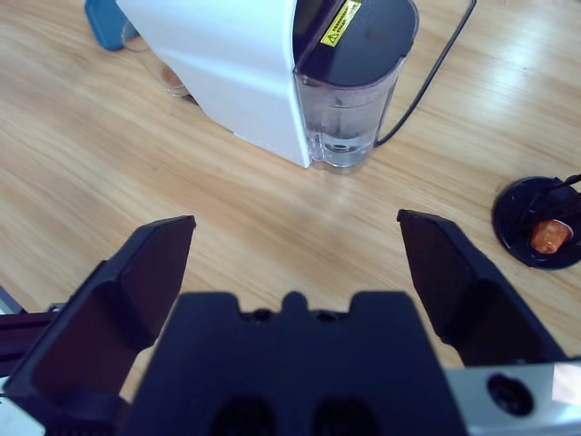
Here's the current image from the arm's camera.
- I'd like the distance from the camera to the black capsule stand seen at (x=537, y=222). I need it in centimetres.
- ~28.5 cm
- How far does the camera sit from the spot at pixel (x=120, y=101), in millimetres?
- ~439 mm
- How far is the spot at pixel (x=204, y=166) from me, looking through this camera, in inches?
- ~15.4 in
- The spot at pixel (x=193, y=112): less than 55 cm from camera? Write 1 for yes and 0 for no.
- 1
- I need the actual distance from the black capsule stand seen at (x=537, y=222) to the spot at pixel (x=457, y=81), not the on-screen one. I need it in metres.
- ~0.215 m
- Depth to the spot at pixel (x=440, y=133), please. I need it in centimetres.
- ~35.4 cm
